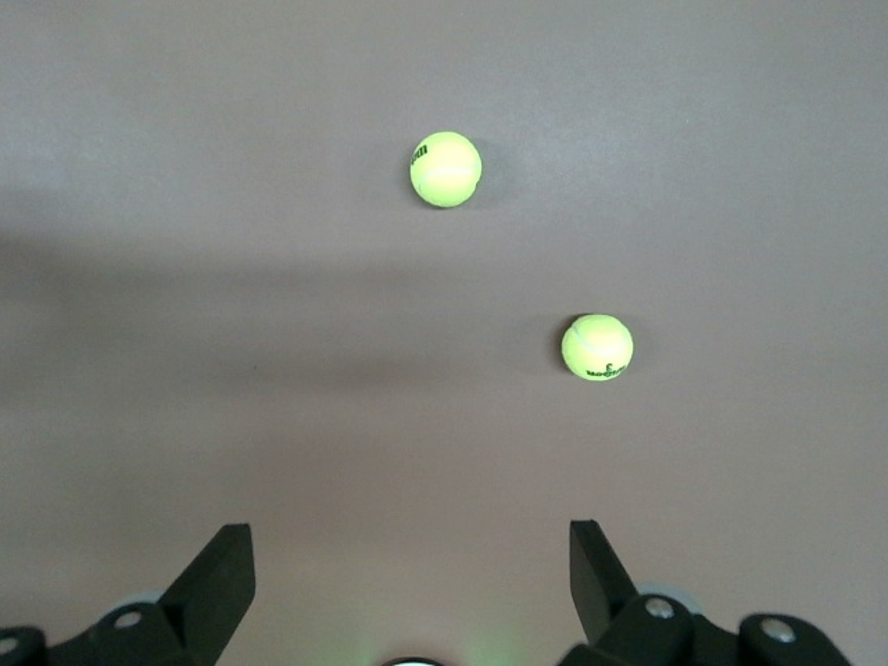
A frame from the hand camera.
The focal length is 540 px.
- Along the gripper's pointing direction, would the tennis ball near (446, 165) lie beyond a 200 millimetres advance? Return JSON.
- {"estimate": true}
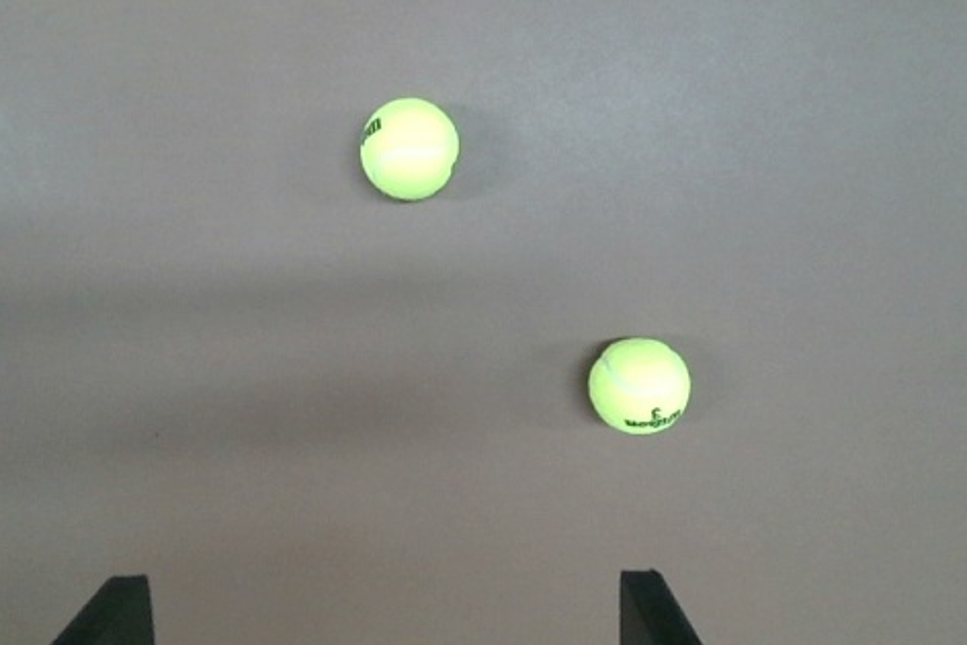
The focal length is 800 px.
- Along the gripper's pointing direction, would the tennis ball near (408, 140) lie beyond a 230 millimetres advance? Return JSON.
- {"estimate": true}
